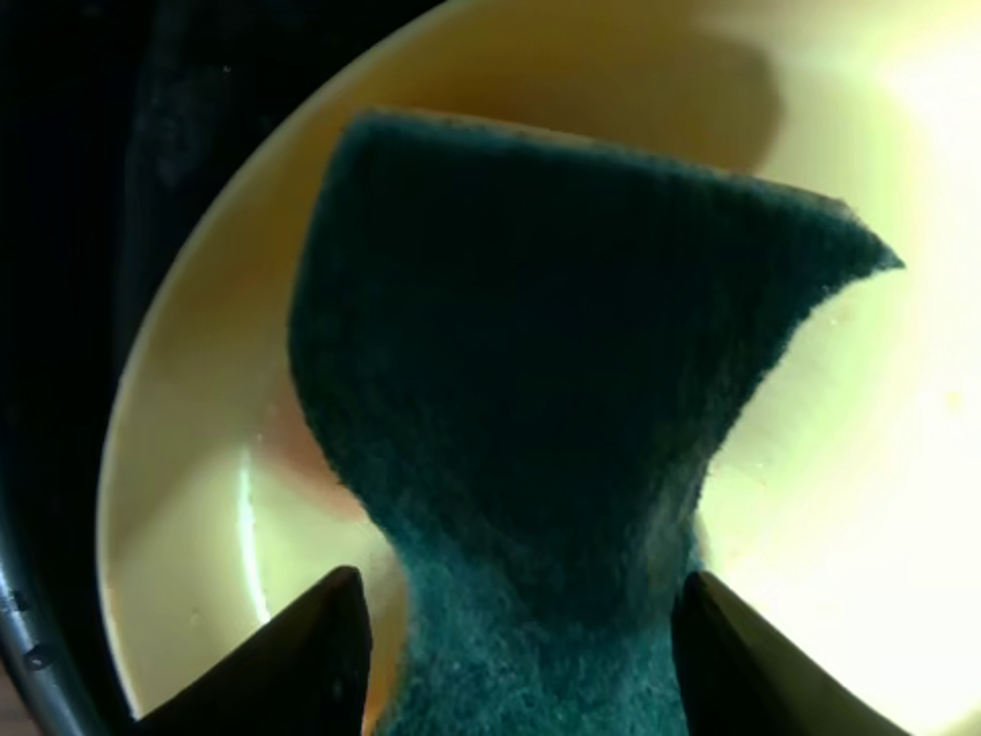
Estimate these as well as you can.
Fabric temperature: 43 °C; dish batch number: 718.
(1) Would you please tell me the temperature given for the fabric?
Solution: 43 °C
(2) How far must the arm move sideways so the gripper is aligned with the yellow plate seen at (969, 409) (mm)? Reply in plain English.
Solution: Best guess: 83 millimetres to the right.
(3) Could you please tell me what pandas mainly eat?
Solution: Pandas mainly eat bamboo.
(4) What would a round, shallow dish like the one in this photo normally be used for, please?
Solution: Holding or serving food.
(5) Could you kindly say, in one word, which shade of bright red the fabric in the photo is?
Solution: Teal
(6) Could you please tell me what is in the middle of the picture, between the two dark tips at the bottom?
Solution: It is a piece of dark teal fabric, which looks like a cloth.
